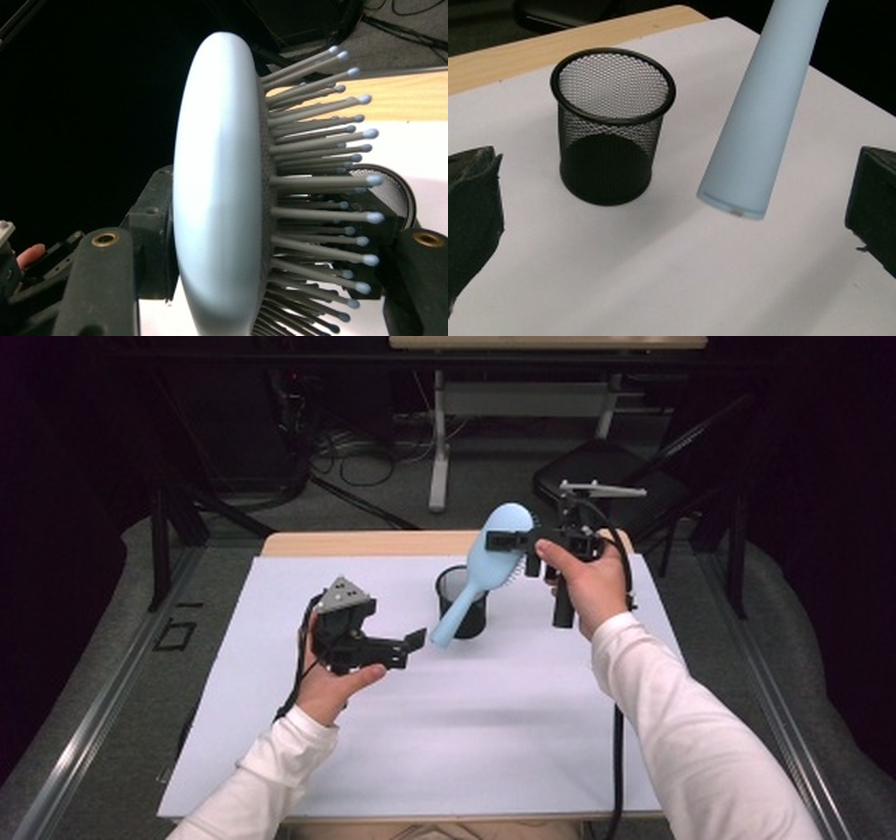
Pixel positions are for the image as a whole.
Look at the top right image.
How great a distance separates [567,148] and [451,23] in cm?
166.4

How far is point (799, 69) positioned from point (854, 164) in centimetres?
30.3

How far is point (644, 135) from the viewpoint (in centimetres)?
25.3

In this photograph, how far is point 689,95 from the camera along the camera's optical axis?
429mm

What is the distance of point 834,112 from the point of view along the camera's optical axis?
46.7cm

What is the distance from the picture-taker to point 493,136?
1.072ft

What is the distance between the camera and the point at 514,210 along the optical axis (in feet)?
0.920

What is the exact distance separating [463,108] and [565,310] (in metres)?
0.231

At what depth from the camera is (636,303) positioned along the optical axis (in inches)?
9.96

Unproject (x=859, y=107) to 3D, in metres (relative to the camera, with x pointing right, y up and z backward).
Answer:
(0.249, 0.081, -0.486)

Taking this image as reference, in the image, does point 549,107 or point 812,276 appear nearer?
point 812,276

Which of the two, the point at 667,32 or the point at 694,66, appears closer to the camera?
the point at 694,66

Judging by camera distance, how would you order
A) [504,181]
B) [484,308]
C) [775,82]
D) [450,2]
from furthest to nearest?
1. [450,2]
2. [504,181]
3. [484,308]
4. [775,82]

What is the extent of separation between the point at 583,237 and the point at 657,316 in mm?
83

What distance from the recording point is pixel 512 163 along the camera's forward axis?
0.311m

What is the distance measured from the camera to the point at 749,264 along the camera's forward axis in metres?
0.294

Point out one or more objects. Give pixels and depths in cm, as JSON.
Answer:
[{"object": "handle", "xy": [762, 110], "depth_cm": 14.2}, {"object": "cup", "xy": [611, 138], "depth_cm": 24.4}]

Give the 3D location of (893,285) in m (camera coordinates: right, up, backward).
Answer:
(0.185, -0.099, -0.309)
